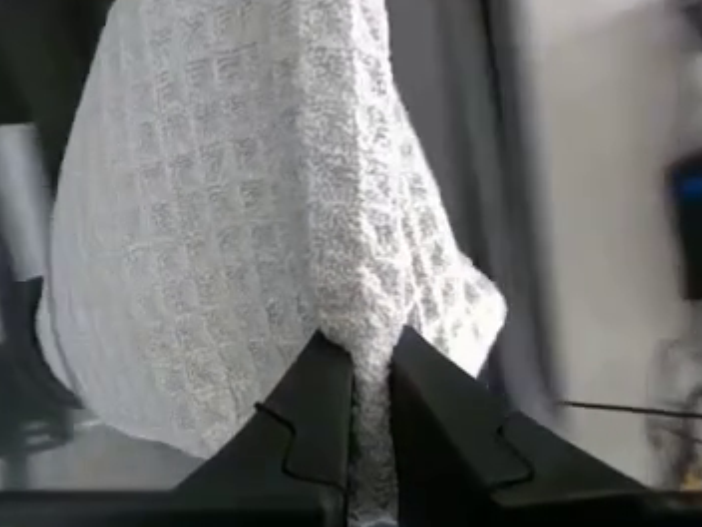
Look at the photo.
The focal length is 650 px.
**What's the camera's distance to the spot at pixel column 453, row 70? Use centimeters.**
28cm.

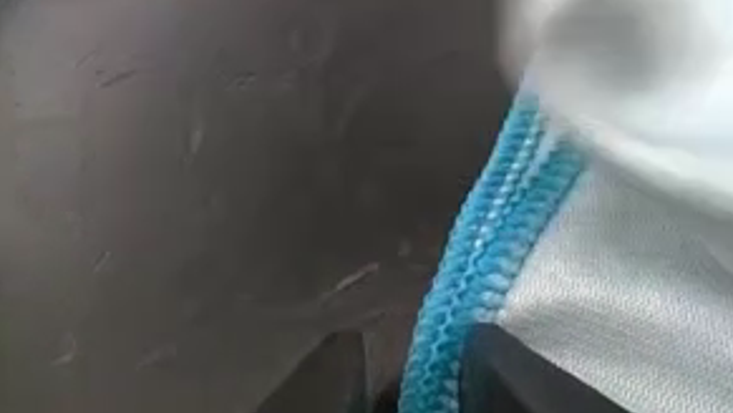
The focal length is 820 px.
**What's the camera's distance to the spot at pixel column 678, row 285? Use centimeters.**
11cm.

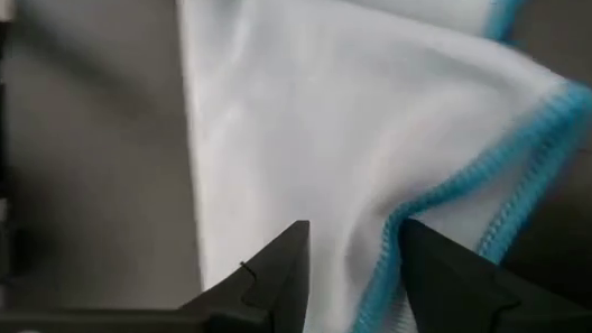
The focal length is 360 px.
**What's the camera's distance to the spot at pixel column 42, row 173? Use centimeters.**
26cm.

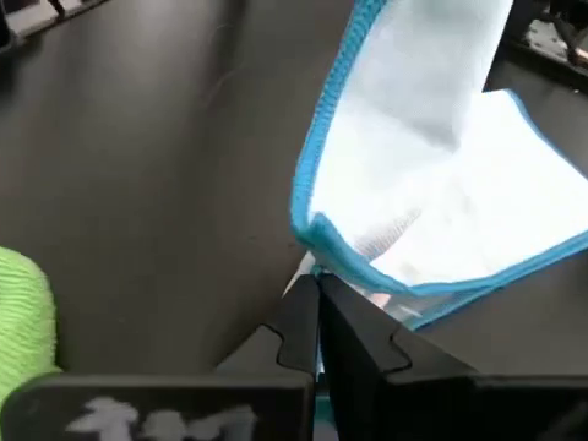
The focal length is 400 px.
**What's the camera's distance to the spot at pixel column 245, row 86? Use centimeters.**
31cm.

